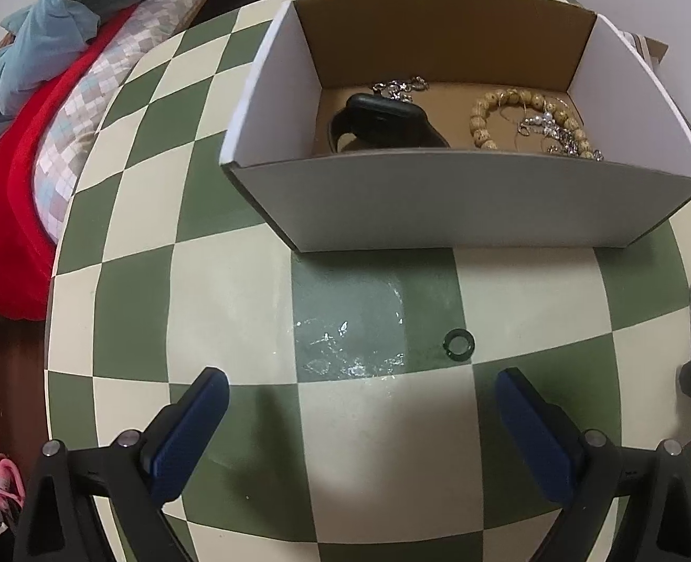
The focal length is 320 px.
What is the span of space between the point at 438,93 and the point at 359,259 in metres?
0.118

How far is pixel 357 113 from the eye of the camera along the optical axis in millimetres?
137

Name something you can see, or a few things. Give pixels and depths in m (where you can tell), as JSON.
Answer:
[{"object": "bead bracelet", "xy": [515, 118]}, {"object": "open white cardboard box", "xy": [463, 205], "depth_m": 0.102}, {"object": "small dark ring", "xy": [457, 344]}, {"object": "black watch", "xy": [384, 126], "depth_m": 0.139}]

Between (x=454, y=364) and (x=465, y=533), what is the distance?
0.270ft

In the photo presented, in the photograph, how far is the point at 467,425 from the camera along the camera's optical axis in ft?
0.391

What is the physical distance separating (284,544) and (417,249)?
159 millimetres

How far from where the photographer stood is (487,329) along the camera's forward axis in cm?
12.9

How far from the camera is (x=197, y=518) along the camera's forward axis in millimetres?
125

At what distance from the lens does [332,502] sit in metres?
0.119

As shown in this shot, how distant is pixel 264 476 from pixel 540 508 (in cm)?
13.0

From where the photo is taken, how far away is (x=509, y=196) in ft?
0.306

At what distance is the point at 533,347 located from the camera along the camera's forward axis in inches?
4.83

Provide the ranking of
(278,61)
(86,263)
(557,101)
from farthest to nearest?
(86,263) > (557,101) > (278,61)

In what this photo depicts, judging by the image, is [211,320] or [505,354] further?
[211,320]

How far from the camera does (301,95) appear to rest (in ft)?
0.475

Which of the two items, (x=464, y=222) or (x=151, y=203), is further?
(x=151, y=203)

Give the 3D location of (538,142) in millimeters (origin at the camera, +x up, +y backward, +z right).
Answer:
(79, -147, 109)

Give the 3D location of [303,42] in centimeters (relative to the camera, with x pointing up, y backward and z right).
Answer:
(13.1, -14.2, -2.5)
